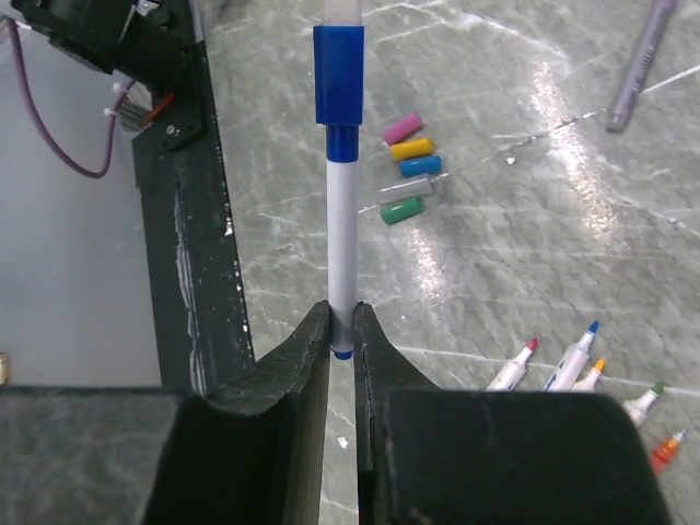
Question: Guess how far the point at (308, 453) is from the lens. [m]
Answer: Somewhere near 0.092 m.

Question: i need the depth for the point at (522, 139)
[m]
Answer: It's about 0.301 m away.

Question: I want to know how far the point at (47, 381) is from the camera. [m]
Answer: Close to 0.522 m.

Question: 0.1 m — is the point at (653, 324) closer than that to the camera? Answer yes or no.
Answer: no

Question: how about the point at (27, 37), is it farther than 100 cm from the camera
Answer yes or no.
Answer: no

